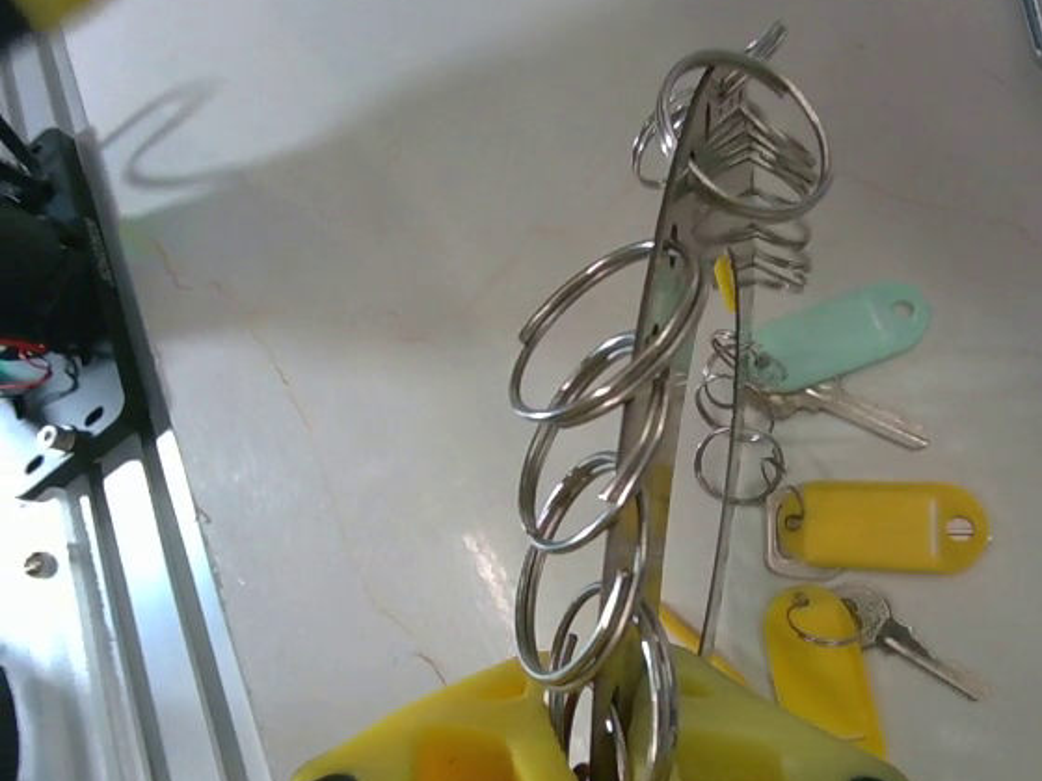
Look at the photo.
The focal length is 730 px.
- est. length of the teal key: 1.9 inches.
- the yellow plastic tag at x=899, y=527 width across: 0.8 inches.
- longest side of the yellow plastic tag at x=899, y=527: 1.9 inches.
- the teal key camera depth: 8.0 inches.
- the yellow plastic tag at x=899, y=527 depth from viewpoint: 7.1 inches.
